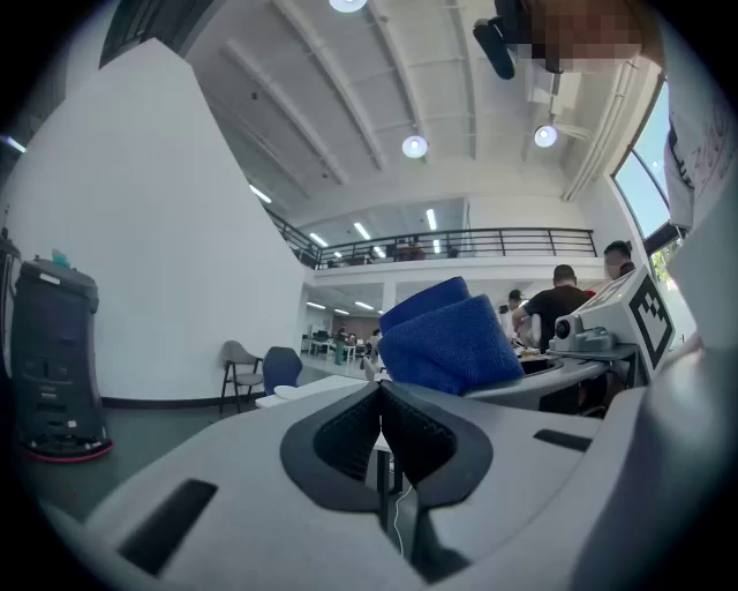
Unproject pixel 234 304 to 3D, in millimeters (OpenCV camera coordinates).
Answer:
(-1653, 102, 1743)

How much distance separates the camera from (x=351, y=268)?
177.50 inches

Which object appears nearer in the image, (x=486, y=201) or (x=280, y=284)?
(x=280, y=284)

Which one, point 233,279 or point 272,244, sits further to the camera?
point 272,244

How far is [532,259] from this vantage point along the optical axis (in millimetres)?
2886

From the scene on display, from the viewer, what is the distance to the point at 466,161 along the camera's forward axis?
3974mm

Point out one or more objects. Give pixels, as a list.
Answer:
- cloth (444, 341)

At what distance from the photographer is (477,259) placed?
11.111 ft

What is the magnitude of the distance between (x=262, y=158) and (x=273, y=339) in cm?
597.7

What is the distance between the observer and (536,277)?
284.6 centimetres

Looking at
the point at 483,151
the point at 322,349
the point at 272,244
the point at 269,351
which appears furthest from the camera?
the point at 322,349

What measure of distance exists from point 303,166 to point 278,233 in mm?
4353

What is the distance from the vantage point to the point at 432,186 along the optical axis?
4.335 metres

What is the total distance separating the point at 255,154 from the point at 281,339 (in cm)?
604.9

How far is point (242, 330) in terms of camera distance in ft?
5.984

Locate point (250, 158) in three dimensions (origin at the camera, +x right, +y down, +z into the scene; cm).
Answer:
(-412.2, -455.9, 419.6)

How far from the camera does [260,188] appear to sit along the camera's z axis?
5265 mm

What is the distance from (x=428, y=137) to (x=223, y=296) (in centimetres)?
571.5
